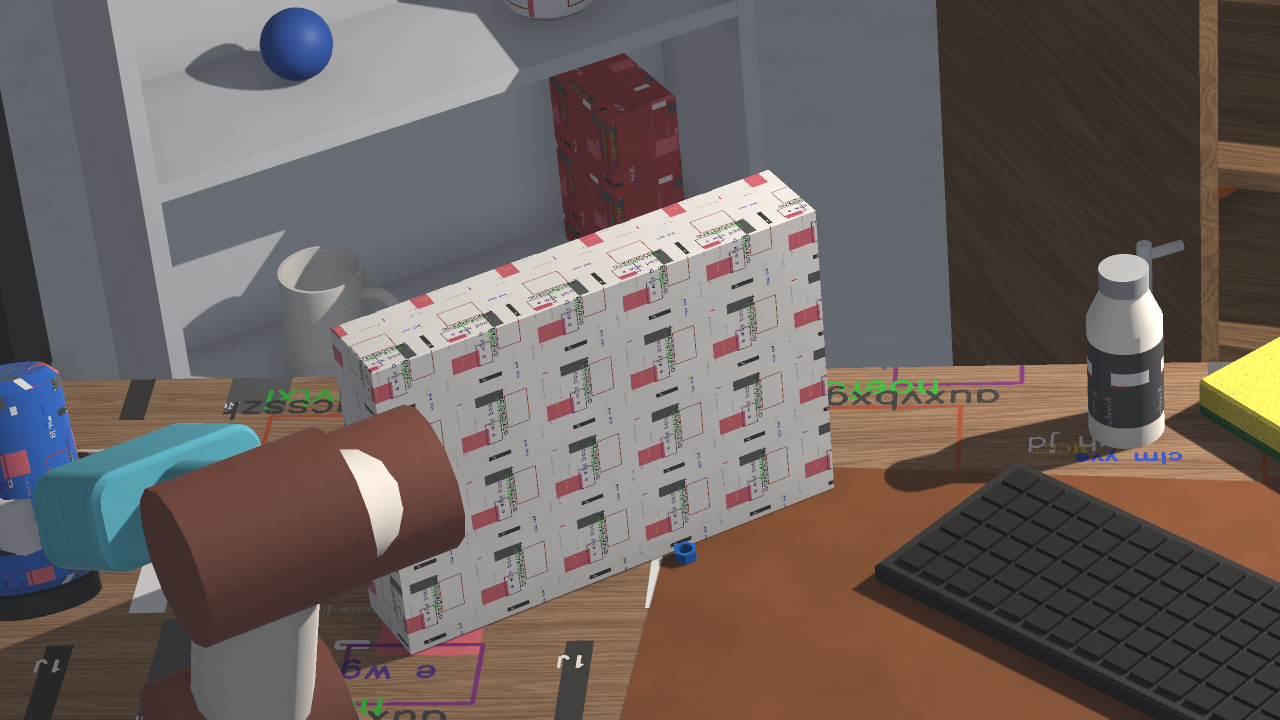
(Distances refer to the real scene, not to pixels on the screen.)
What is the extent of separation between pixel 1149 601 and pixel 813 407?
239 mm

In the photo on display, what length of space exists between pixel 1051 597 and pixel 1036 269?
3.032 ft

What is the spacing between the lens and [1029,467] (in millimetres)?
2553

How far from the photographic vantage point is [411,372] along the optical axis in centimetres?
237.5

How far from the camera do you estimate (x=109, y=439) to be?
8.790 ft

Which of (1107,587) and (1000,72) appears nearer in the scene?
(1107,587)

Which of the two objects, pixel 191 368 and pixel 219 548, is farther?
pixel 191 368

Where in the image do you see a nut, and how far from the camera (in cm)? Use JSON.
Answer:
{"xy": [685, 552], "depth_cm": 253.4}

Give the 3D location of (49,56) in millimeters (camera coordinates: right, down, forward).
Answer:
(-611, -314, 4427)

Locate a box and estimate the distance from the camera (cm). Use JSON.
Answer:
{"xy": [605, 400], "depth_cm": 245.4}

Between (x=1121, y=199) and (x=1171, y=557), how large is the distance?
0.719 metres

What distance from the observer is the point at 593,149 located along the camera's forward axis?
344.6 centimetres

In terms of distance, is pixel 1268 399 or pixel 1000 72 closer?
pixel 1268 399

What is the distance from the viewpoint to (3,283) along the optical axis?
3789 mm

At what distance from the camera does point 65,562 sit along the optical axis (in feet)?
7.589

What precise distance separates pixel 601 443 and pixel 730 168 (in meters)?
1.048

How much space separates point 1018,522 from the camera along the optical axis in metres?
2.505

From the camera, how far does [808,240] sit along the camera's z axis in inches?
97.26

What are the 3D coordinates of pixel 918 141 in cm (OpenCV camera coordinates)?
(27.0, -21.2, 415.5)
